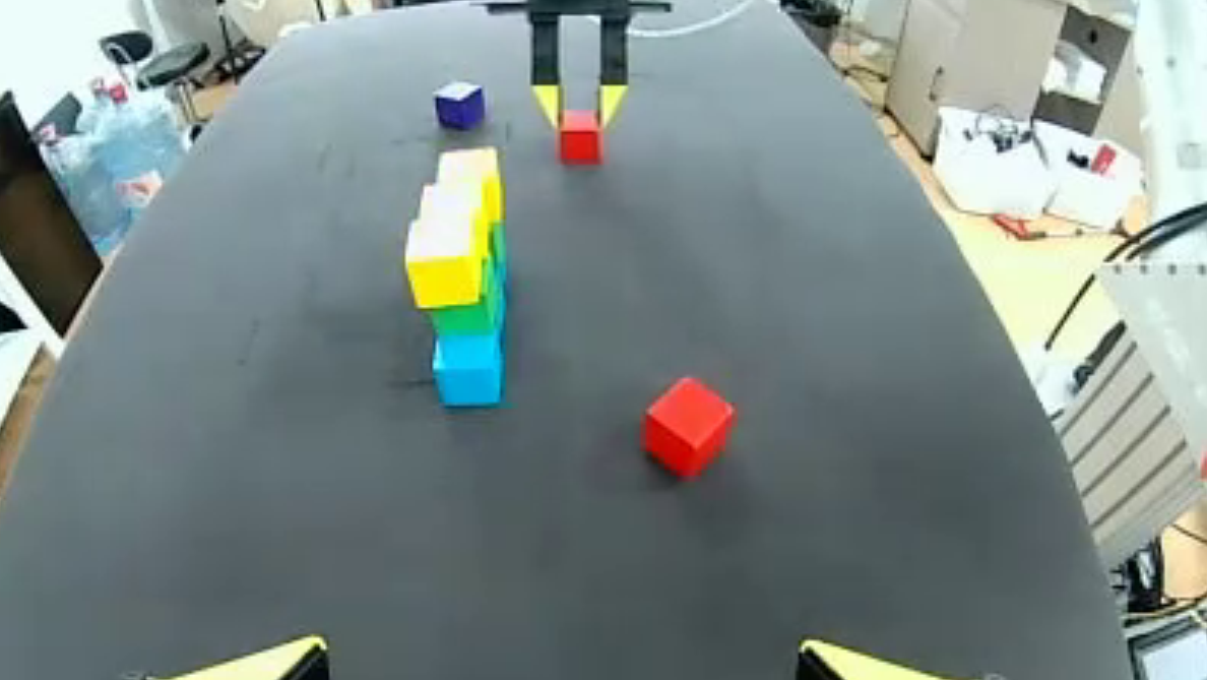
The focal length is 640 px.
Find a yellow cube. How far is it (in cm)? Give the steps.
Pixel: (446, 266)
Edges: (443, 224), (443, 306)
Span in the image = 306 − 224 = 82 px
Physical span ≈ 3.9 cm
Distance = focal length × physical span / span in the image = 640 × 3.9 / 82 = 30.4 cm
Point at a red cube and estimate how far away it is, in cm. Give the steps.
Pixel: (690, 425)
Edges: (656, 458), (718, 395)
Span in the image = √((718 − 656)² + (458 − 395)²) = 88 px
Physical span ≈ 4.2 cm
Distance = focal length × physical span / span in the image = 640 × 4.2 / 88 = 30.5 cm
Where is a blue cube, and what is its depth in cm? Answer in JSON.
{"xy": [458, 105], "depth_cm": 49.1}
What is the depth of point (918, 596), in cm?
26.0
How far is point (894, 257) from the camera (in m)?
0.397
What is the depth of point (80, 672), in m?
0.249
